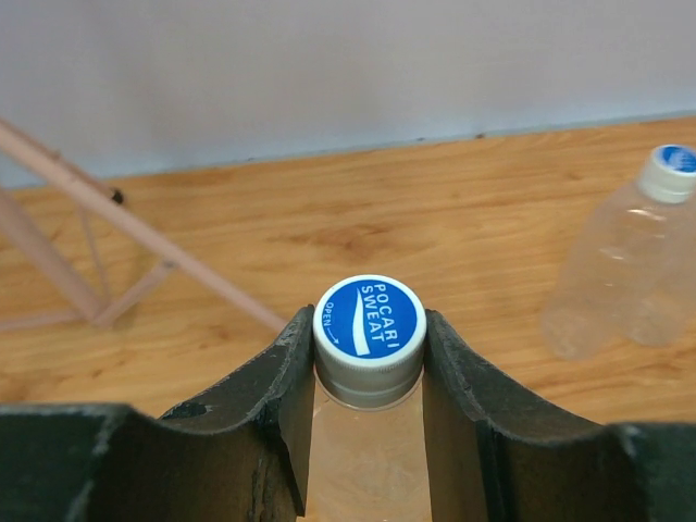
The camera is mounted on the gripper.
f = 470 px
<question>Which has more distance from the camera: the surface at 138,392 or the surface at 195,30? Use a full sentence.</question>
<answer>Out of the surface at 195,30 and the surface at 138,392, the one further from the camera is the surface at 195,30.</answer>
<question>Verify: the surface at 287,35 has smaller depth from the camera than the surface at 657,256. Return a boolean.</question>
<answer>False</answer>
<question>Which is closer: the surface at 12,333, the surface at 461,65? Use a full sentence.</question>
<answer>Of the surface at 12,333 and the surface at 461,65, nearest the camera position is the surface at 12,333.</answer>
